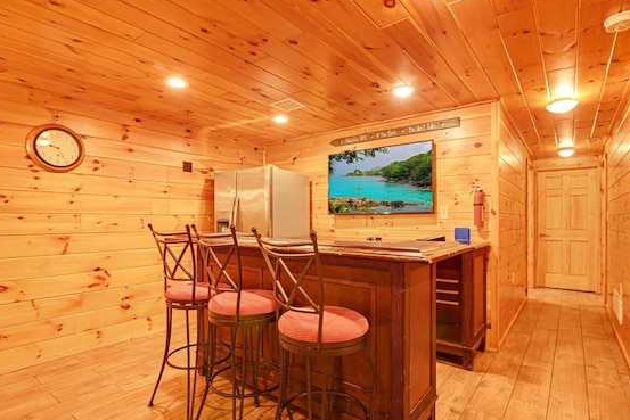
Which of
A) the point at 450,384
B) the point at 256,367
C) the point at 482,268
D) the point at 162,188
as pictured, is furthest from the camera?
the point at 162,188

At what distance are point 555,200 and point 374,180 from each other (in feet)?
13.5

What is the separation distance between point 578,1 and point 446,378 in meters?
2.54

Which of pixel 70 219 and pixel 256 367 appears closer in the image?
pixel 256 367

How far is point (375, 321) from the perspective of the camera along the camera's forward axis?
1.76m

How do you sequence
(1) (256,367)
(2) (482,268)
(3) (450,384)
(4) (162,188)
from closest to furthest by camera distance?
(1) (256,367), (3) (450,384), (2) (482,268), (4) (162,188)

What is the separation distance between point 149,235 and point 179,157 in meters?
0.97

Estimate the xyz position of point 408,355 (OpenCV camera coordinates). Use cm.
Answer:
(47, 73, 169)

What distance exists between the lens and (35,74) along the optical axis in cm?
265

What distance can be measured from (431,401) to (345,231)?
2398 millimetres

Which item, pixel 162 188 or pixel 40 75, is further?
pixel 162 188

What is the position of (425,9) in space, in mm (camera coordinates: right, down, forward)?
(587, -1062, 1826)

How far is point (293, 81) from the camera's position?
277cm

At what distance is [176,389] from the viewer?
245cm

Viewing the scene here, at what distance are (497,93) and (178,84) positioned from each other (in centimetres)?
273

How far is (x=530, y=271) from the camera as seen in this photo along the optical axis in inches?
232

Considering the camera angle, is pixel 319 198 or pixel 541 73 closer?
pixel 541 73

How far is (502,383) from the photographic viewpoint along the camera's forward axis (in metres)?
2.52

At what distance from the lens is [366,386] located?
179 centimetres

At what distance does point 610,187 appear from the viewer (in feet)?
13.6

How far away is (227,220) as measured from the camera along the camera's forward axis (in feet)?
13.3

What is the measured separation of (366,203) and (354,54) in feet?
6.36

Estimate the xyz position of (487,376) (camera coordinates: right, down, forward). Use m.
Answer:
(1.35, 1.31, 2.64)
